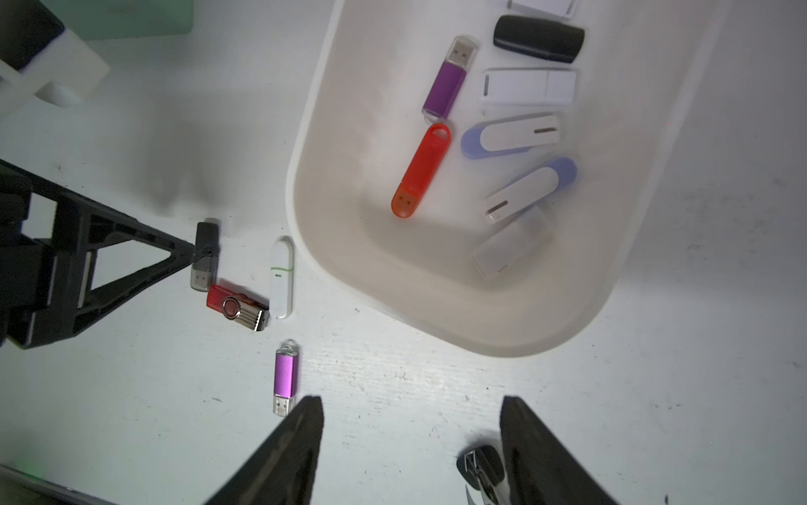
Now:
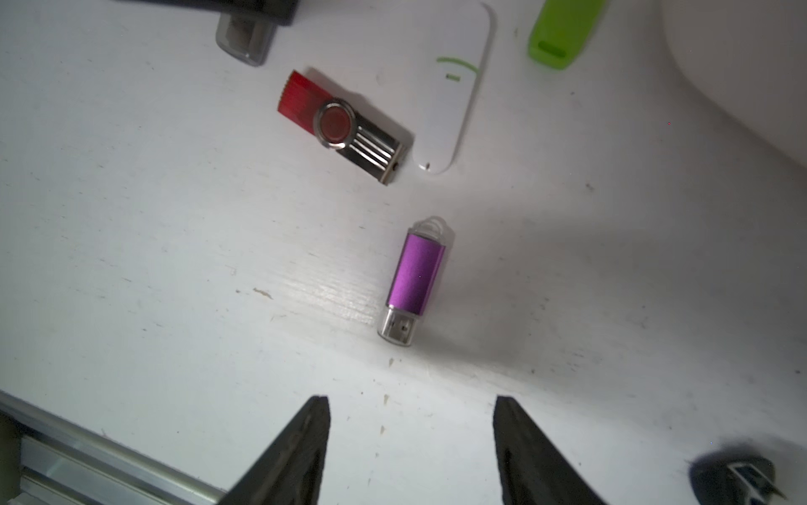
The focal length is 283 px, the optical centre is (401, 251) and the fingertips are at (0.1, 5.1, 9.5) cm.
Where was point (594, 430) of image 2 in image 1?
[401, 447]
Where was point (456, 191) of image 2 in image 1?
[297, 324]
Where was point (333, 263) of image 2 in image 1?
[248, 375]
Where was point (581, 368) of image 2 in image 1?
[382, 409]
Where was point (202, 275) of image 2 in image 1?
[186, 395]
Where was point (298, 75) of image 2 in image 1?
[214, 285]
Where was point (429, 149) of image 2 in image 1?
[276, 309]
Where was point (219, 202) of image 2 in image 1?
[189, 353]
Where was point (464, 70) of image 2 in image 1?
[282, 271]
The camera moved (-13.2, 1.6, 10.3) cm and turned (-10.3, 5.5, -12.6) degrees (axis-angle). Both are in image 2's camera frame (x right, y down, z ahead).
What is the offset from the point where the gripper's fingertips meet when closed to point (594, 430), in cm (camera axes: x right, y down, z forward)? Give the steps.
Same point in image 1: (401, 447)
Lens distortion: small
Without the rotation = (401, 447) rotated by (10.3, -5.5, 12.6) degrees = (341, 374)
Shift in x = 341 − 594 = -253 px
Pixels from centre = 341 − 401 = -60 px
Depth = (focal length × move right − pixels from centre × move ahead) / shift = (283 × (-13.2) − (-60) × 10.3) / (-253) = (-3735.6 − (-618)) / (-253) = -3117.6 / (-253) = 12.3 cm
Right of the camera ≈ 8.4 cm
Down from the camera ≈ 7.3 cm
Offset = (right, down, depth) − fingertips = (8.4, 7.3, 12.3) − (0.1, 5.1, 9.5) = (8.3, 2.2, 2.8) cm
Would closing now pinch that exact spot? no
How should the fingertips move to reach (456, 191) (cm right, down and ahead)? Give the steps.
Same point in image 1: (297, 324)
Lens distortion: small
Without the rotation = (297, 324) rotated by (10.3, -5.5, 12.6) degrees = (260, 246)
Shift in x = 260 − 456 = -196 px
Pixels from centre = 260 − 401 = -141 px
Depth = (focal length × move right − pixels from centre × move ahead) / shift = (283 × (-13.2) − (-141) × 10.3) / (-196) = (-3735.6 − (-1452.3)) / (-196) = -2283.3 / (-196) = 11.6 cm
Right of the camera ≈ 2.3 cm
Down from the camera ≈ -2.3 cm
Offset = (right, down, depth) − fingertips = (2.3, -2.3, 11.6) − (0.1, 5.1, 9.5) = (2.2, -7.4, 2.1) cm
Would closing now pinch that exact spot? no
